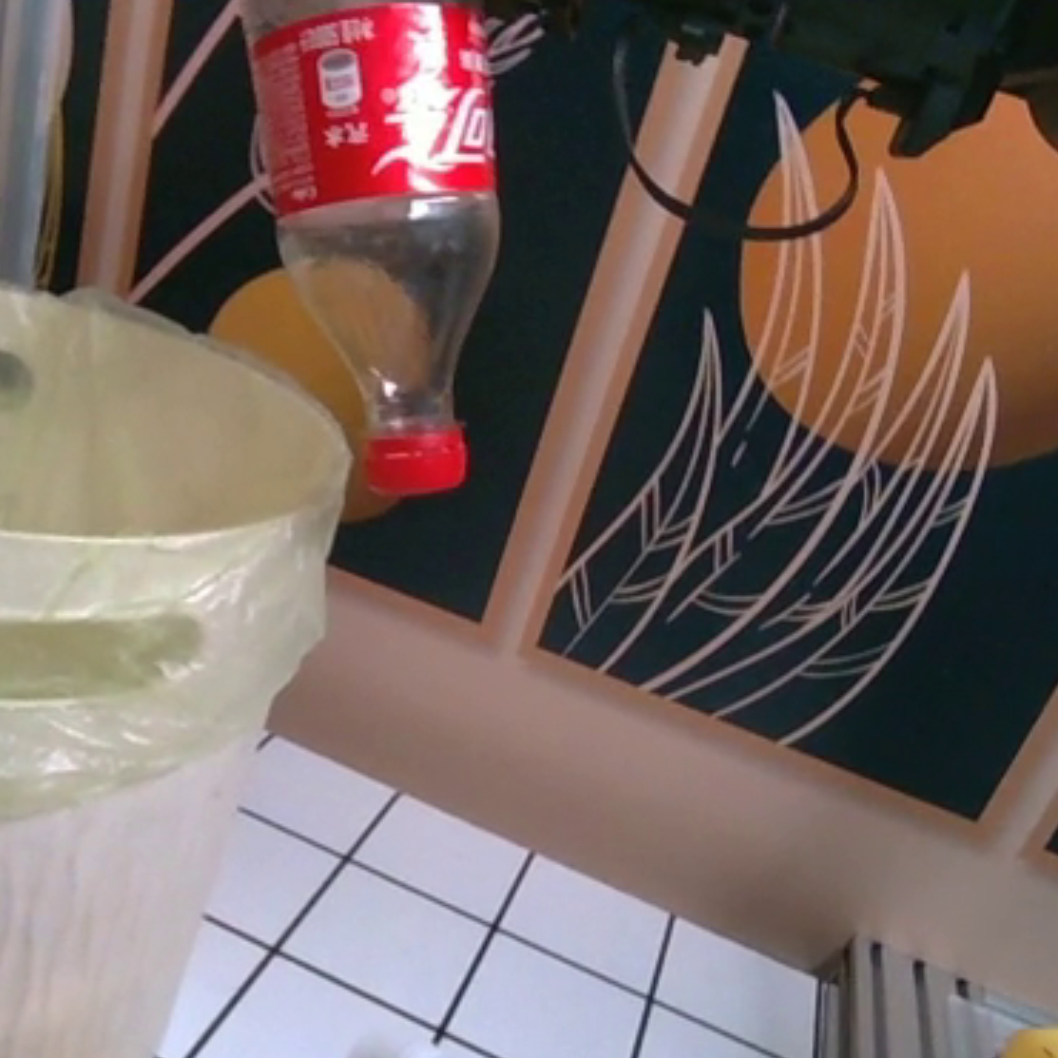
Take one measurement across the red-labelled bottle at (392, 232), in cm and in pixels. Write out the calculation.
Physical size ≈ 6.0 cm
Edges: (280, 242), (496, 223)
Apparent size = √((496 − 280)² + (242 − 223)²) = 217 px
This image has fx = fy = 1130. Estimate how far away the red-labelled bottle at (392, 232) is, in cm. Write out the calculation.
Distance from the camera = focal length × physical size / apparent size = 1130 × 6.0 / 217 = 31.2 cm
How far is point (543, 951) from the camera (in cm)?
67.5
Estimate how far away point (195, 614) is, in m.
0.33
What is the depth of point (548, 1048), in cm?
60.4
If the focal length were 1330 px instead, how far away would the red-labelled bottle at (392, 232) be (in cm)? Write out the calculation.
Distance from the camera = focal length × physical size / apparent size = 1330 × 6.0 / 217 = 36.8 cm
